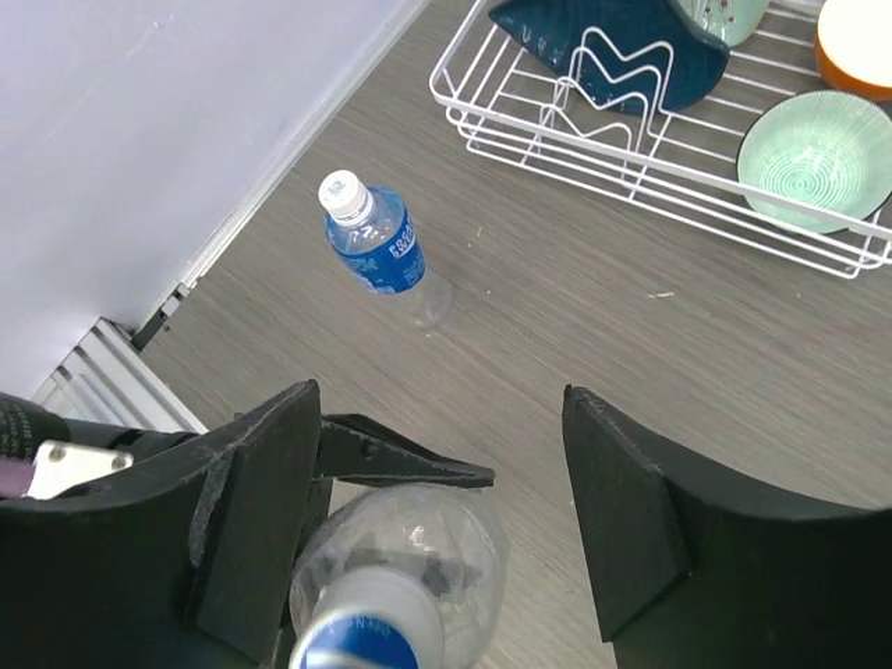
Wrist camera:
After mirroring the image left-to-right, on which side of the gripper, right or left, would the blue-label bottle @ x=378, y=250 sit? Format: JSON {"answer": "right"}
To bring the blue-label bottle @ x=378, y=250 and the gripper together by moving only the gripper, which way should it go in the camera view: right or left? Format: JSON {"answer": "left"}
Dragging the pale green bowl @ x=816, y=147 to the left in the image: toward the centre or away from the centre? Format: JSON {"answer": "toward the centre"}
